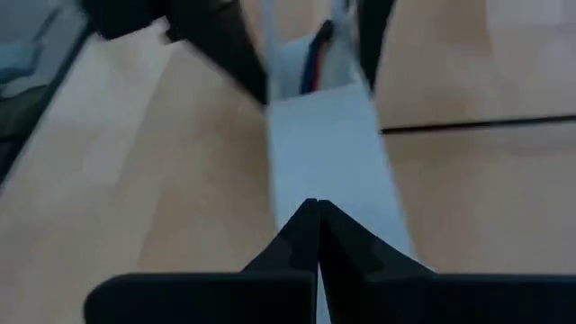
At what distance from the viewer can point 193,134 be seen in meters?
0.230

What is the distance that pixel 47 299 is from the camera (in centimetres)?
20.0

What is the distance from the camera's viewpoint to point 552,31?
19.2cm

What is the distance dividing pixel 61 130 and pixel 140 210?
14.1 cm

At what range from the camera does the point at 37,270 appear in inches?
8.34

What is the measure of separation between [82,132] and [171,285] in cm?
29.3

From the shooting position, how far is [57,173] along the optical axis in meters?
0.251

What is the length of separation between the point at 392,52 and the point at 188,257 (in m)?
0.203

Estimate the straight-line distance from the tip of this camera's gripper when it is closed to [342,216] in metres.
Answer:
0.021

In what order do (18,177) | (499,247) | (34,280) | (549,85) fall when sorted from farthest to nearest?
(18,177), (34,280), (549,85), (499,247)

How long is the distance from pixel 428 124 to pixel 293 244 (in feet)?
0.495

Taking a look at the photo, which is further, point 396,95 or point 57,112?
point 57,112

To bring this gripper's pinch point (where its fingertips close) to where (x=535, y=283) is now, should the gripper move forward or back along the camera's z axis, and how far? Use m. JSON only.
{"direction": "back", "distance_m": 0.075}

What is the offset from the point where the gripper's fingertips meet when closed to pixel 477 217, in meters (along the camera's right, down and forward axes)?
(0.090, 0.011, 0.046)

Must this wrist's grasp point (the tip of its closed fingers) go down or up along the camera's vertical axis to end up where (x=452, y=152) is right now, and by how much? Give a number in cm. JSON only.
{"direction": "up", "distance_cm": 2.5}

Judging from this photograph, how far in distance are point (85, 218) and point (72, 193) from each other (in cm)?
3.0

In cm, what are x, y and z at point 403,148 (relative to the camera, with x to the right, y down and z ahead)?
(7.1, -0.9, 18.3)

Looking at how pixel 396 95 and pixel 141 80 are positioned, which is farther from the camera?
pixel 141 80

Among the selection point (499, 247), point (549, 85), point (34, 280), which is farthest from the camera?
point (34, 280)

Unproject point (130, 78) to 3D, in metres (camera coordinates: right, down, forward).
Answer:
(-0.154, -0.082, 0.281)

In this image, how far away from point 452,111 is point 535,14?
97 millimetres

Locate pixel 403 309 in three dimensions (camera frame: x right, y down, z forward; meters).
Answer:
(0.016, 0.021, 0.041)

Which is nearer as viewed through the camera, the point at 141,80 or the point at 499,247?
the point at 499,247

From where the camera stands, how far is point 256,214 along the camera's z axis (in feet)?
0.617

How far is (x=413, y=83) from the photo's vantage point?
0.658 feet

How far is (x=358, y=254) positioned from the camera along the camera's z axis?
6.6 cm

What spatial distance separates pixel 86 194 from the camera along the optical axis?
231 mm
